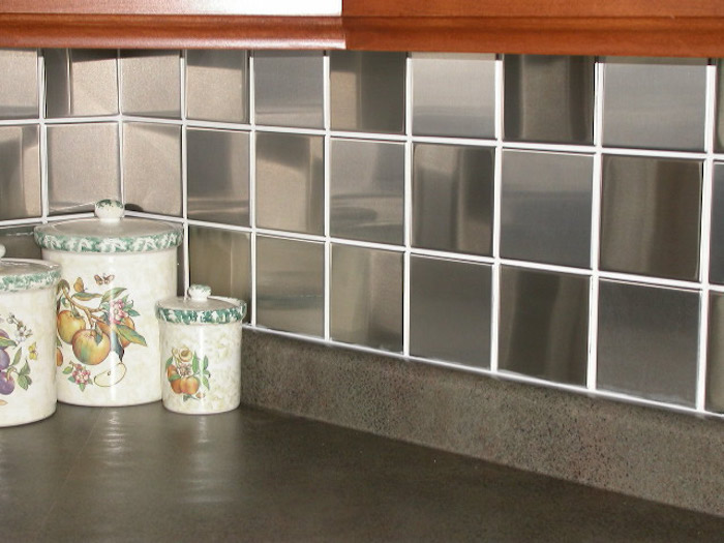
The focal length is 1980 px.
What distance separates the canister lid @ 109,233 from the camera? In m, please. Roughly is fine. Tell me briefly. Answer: Depth: 2.2m.
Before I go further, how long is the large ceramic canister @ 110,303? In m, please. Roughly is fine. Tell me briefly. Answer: Around 0.2m, longest side.
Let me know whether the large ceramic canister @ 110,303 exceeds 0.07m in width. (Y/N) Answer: Y.
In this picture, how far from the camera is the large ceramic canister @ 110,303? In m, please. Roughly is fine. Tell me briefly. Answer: Roughly 2.2m from the viewpoint.
